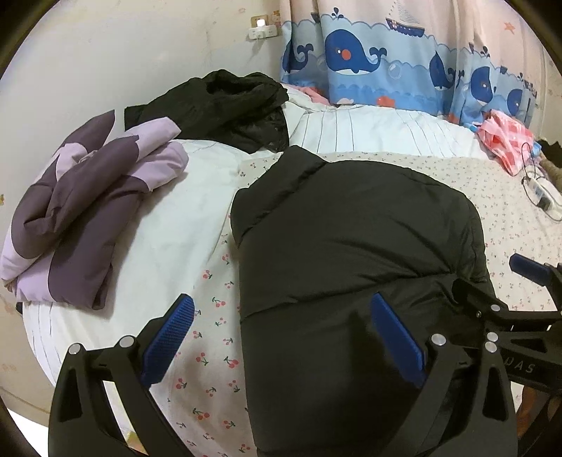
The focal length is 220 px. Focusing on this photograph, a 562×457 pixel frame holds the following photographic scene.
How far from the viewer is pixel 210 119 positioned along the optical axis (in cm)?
51.0

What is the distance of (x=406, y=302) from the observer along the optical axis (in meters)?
0.124

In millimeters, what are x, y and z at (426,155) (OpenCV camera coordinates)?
(491, -268, 573)

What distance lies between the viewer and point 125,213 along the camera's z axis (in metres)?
0.216

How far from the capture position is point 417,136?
2.048 ft

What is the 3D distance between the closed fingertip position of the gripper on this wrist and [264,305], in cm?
3.6

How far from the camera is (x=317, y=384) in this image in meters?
0.108

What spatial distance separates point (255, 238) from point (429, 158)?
0.668 metres

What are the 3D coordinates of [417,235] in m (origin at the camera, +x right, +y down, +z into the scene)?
(0.112, 0.000, 0.153)

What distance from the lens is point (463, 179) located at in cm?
45.7

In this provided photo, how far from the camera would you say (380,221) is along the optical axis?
162mm

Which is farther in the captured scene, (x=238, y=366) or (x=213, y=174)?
(x=213, y=174)

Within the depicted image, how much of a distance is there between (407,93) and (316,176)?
1.007 meters

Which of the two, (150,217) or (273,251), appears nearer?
(273,251)

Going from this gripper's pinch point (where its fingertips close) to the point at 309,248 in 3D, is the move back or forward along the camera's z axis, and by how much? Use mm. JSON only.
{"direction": "forward", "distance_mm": 38}

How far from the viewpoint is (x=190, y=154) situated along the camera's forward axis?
437mm

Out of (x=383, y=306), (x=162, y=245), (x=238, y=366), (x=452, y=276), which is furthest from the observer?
(x=162, y=245)

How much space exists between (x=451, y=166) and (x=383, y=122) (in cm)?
32.7

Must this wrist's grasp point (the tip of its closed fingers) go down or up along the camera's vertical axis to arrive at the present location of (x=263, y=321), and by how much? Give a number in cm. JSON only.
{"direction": "down", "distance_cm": 2.9}

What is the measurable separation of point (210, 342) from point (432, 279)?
243mm

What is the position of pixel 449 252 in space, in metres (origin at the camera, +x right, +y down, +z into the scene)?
(0.148, 0.016, 0.148)

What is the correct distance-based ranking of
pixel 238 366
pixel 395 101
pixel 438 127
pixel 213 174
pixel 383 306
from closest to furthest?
1. pixel 383 306
2. pixel 238 366
3. pixel 213 174
4. pixel 438 127
5. pixel 395 101

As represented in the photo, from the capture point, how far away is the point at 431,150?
23.03 inches

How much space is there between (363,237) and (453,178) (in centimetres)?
56.7

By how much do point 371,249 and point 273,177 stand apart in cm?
14.4

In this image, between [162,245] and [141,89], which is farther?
[141,89]

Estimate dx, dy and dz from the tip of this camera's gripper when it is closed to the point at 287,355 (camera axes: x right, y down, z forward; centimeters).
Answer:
(0.4, 4.4, -0.3)
